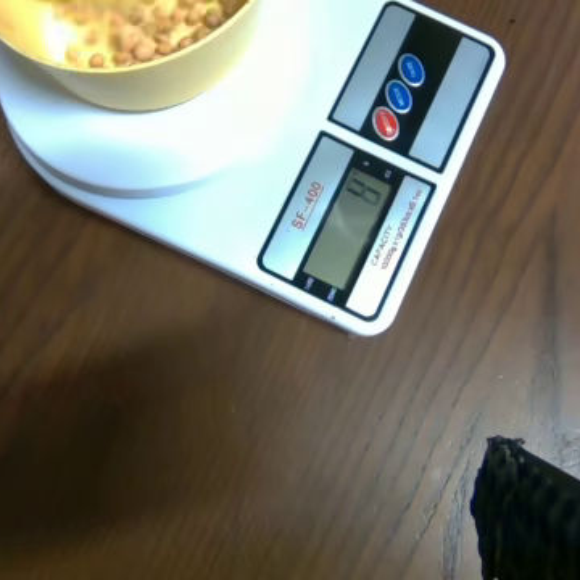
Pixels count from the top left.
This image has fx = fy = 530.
- shift to point the fingers at the scale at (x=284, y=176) (cm; count right and up as positive): (2.1, 1.7)
- wrist cam up-down from the gripper axis to the pale-yellow bowl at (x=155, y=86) (cm; count up as positive): 5.5
- gripper approach distance the scale (cm): 15.4
- the pale-yellow bowl horizontal offset from tool tip (cm; positive means right): -2.9
